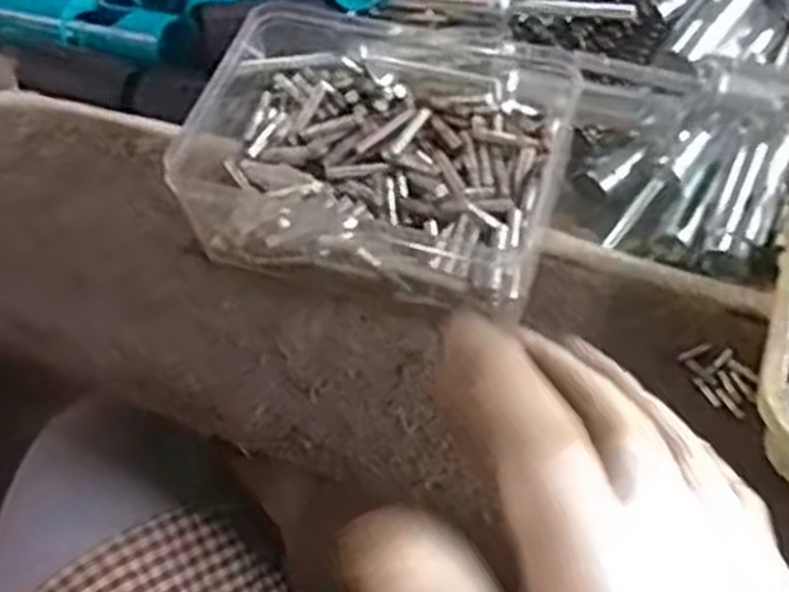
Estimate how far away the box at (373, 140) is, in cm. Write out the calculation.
Endpoints: (185, 117), (557, 197)
Physical size ≈ 16.4 cm
Size in pixels = √((557 − 185)² + (197 − 117)²) = 381 px
Focal length ≈ 940 px
Depth = focal length × physical size / size in pixels = 940 × 16.4 / 381 = 40.5 cm
